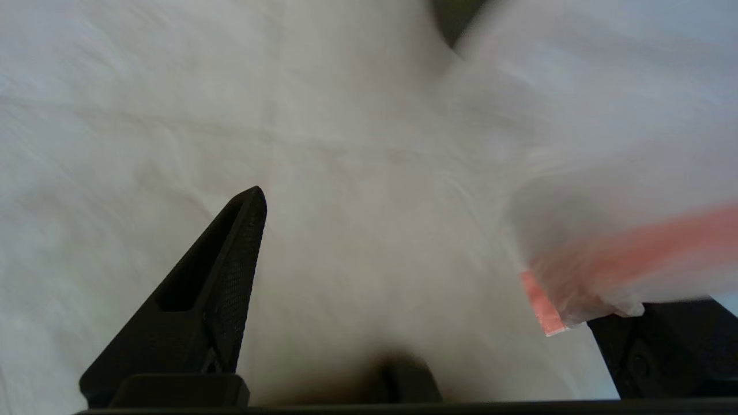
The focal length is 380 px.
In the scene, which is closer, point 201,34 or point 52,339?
point 201,34

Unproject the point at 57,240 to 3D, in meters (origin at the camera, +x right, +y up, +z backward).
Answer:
(-0.340, -0.030, -0.404)

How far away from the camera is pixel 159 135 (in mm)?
369

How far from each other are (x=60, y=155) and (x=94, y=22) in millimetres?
135

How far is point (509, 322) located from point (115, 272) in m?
0.524

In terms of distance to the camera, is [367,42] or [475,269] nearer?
[367,42]

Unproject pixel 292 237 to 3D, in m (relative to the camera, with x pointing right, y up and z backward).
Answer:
(-0.091, -0.030, -0.439)

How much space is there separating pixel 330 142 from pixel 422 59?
0.126m

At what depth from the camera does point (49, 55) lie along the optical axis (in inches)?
12.89

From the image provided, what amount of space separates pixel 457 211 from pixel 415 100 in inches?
5.80

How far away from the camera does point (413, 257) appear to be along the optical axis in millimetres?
477

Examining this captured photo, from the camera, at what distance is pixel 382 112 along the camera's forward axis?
0.393 m

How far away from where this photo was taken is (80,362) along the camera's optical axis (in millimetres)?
476

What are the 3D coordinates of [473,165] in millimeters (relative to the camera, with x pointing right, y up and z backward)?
(121, 54, -435)

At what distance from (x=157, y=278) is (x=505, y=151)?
43.2 cm

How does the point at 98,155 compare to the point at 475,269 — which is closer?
the point at 98,155

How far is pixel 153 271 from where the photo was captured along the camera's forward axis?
43.3cm

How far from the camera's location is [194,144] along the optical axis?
0.378m

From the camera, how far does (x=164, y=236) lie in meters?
0.416

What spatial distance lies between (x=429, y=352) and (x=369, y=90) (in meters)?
0.380

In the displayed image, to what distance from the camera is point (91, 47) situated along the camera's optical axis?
32.9 centimetres
